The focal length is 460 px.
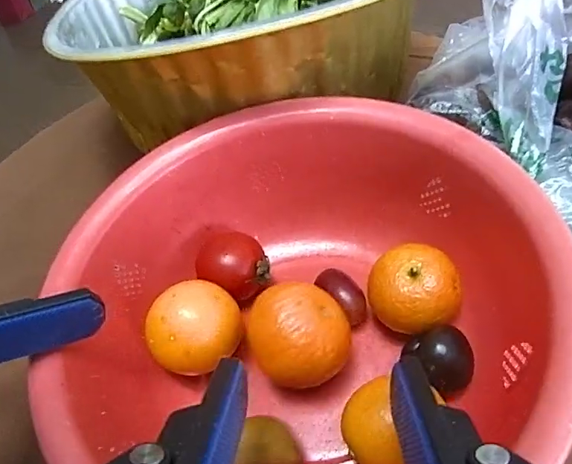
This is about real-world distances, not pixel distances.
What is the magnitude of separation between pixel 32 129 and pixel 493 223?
1.571 meters

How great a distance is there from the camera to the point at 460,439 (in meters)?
0.079

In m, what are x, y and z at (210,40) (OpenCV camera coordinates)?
(-0.031, -0.076, 0.169)

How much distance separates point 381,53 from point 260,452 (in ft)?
0.645

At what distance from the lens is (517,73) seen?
0.171m

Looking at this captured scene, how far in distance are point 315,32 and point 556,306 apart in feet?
0.480

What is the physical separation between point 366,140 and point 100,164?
19.6cm

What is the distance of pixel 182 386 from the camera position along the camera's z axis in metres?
0.182

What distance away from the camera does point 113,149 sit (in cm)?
30.7

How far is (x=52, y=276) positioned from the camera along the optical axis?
0.537ft

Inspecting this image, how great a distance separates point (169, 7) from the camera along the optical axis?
297 millimetres

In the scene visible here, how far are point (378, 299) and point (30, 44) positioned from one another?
2.455 meters

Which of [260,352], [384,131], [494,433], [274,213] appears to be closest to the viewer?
[494,433]

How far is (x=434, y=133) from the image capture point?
177mm

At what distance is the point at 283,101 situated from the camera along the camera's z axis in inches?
8.02

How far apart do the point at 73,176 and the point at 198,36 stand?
174mm

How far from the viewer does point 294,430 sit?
0.165 metres

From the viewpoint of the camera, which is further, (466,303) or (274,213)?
(274,213)

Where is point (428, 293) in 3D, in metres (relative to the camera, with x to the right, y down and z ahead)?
(0.053, 0.023, 0.164)

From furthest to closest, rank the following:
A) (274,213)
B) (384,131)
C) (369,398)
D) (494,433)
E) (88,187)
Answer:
(88,187)
(274,213)
(384,131)
(369,398)
(494,433)

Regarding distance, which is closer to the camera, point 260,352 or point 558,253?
point 558,253

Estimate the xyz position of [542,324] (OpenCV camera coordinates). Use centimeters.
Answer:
(8.0, 2.9, 12.5)
